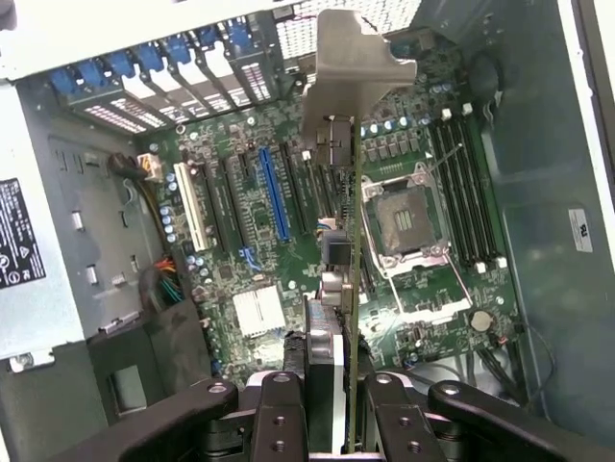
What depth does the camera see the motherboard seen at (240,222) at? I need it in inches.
14.6 inches
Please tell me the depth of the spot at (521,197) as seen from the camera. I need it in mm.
321 millimeters
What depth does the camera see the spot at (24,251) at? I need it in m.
0.232 meters
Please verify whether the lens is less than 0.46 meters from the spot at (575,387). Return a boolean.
true
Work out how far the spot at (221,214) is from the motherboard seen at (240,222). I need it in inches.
0.8 inches
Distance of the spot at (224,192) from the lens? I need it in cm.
37.2 centimeters
